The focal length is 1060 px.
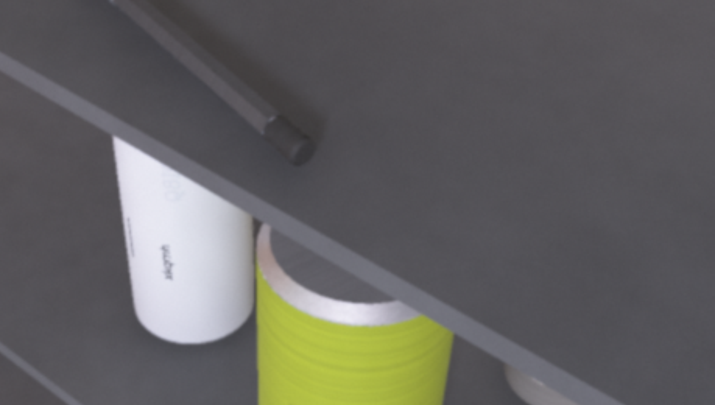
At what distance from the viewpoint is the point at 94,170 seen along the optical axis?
1.786 ft

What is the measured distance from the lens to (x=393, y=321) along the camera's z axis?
0.31 m

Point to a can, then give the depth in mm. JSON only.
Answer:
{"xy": [343, 393], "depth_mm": 332}

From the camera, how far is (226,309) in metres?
0.45

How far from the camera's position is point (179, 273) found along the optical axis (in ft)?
1.39

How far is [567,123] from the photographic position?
1.018 ft

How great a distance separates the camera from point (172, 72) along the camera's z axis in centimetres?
32.1

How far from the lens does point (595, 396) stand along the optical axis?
9.29 inches
